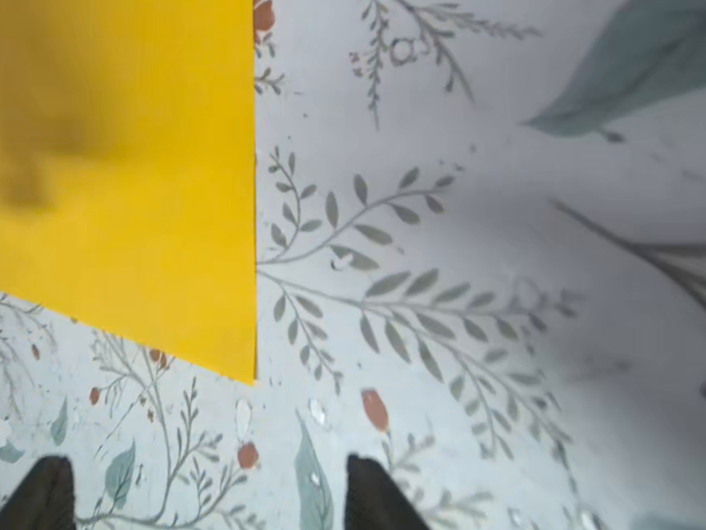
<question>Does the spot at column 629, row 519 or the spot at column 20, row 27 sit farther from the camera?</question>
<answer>the spot at column 20, row 27</answer>
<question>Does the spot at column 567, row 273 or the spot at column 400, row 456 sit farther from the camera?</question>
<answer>the spot at column 400, row 456</answer>
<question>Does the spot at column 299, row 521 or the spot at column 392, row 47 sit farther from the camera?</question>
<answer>the spot at column 299, row 521</answer>
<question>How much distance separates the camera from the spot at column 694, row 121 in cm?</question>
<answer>about 10.8 cm</answer>
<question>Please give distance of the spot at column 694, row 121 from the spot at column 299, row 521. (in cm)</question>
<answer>about 12.9 cm</answer>
